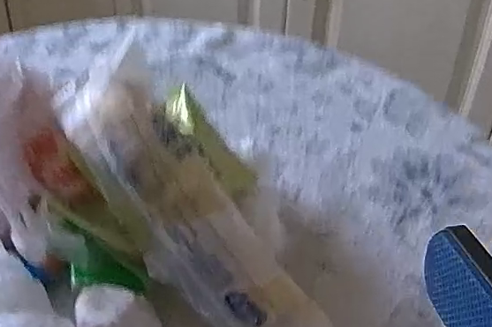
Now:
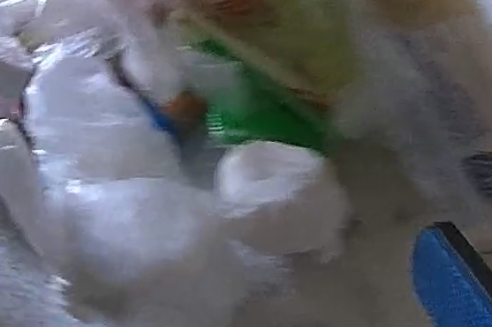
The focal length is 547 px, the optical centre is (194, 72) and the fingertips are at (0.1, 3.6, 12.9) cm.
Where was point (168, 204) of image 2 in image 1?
[40, 326]
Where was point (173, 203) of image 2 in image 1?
[43, 325]
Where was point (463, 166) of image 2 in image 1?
[222, 302]
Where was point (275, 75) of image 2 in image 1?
[110, 242]
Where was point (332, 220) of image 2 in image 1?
out of view
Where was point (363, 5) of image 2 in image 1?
[147, 210]
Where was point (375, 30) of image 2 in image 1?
[156, 224]
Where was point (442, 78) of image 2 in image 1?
[200, 250]
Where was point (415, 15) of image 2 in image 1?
[181, 214]
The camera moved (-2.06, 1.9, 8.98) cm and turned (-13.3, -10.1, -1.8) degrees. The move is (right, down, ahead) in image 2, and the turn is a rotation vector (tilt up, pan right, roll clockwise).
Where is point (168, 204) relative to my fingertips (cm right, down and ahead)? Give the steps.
Match in image 1: (40, 326)
Lens distortion: too large to triangulate
Depth by eye ≈ 13.0 cm
Right of the camera = (x − centre x) × depth / focal length = (168 − 194) × 13.0 / 547 = -0.6 cm
Down from the camera = (y − centre y) × depth / focal length = (204 − 72) × 13.0 / 547 = 3.1 cm
Offset = (right, down, depth) − fingertips = (-0.6, 3.1, 13.0) − (0.1, 3.6, 12.9) = (-0.7, -0.5, 0.1) cm
Between the fingers? yes
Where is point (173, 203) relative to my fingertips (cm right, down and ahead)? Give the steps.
Match in image 1: (43, 325)
Lens distortion: too large to triangulate
Depth by eye ≈ 13.1 cm
Right of the camera = (x − centre x) × depth / focal length = (173 − 194) × 13.1 / 547 = -0.5 cm
Down from the camera = (y − centre y) × depth / focal length = (203 − 72) × 13.1 / 547 = 3.1 cm
Offset = (right, down, depth) − fingertips = (-0.5, 3.1, 13.1) − (0.1, 3.6, 12.9) = (-0.6, -0.5, 0.2) cm
Between the fingers? yes
